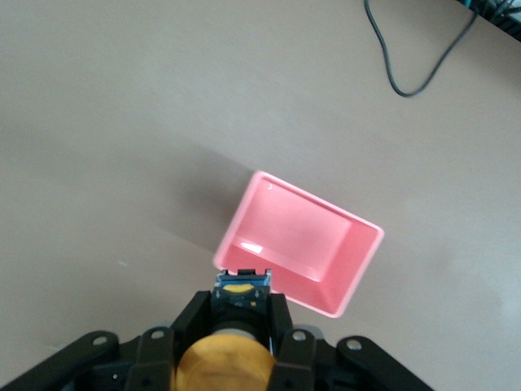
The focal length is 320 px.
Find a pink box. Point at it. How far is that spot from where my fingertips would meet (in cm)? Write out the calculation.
Where the fingertips would meet: pixel (241, 311), depth ≈ 16.4 cm
Pink box: pixel (297, 245), depth ≈ 39.3 cm
Forward = object depth − fingertip depth = 39.3 − 16.4 = 22.9 cm
Right of the fingertips ≈ 5.4 cm
Down from the fingertips ≈ 0.1 cm
Straight-line distance = √(forward² + right² + down²) = √(22.9² + 5.4² + 0.1²) = 23.5 cm
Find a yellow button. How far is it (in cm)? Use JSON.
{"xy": [225, 365], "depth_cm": 10.7}
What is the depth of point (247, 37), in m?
0.357
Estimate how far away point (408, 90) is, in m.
0.375
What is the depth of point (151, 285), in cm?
39.0
